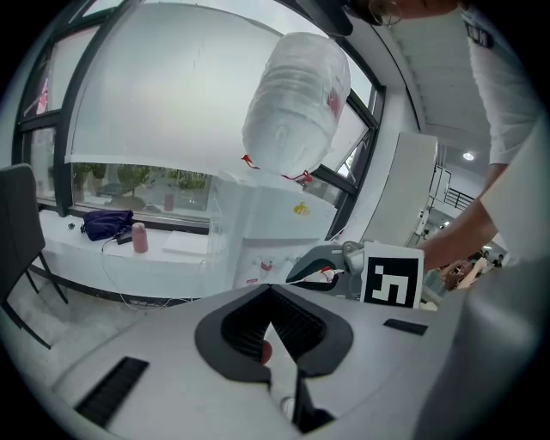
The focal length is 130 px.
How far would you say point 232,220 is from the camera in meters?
0.214

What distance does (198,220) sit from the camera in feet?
2.752

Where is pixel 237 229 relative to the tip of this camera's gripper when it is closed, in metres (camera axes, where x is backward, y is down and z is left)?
(-0.112, -0.038, 0.071)

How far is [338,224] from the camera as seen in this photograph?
58.43 inches

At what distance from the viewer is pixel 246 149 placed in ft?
0.975

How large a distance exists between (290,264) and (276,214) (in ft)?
0.677

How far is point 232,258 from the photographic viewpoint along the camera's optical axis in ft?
0.804

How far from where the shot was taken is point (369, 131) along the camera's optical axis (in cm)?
112.9

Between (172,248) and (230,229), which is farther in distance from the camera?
(172,248)

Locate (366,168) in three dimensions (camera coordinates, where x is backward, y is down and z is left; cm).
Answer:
(-121.7, -58.5, -104.4)

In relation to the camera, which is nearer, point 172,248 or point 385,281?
point 385,281

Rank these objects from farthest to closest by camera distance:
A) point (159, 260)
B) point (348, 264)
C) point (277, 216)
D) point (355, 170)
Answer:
point (355, 170), point (159, 260), point (277, 216), point (348, 264)

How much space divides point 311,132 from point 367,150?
1.468 metres

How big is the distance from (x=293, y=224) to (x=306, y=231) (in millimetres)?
52

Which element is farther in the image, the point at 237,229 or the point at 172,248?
the point at 172,248

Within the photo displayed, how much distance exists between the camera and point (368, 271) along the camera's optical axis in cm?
11.4

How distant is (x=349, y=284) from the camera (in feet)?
0.491

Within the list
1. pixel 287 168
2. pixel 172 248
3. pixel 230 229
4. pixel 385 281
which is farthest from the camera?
pixel 172 248

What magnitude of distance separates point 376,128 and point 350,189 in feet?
2.747

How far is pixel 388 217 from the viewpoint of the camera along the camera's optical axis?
101.7 centimetres

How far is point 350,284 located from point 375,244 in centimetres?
7.1

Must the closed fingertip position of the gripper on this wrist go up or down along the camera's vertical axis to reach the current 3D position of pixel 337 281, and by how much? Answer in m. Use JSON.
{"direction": "down", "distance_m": 0.033}

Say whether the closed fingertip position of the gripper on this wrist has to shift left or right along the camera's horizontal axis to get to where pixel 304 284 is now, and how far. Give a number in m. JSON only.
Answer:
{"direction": "right", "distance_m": 0.043}

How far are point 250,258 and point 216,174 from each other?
25.85 inches

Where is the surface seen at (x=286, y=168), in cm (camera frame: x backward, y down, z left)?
(-29.6, -12.4, -3.1)

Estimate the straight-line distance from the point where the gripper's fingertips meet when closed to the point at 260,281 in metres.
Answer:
0.280

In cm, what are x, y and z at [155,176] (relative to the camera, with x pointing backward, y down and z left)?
(-62.3, -27.3, 74.1)
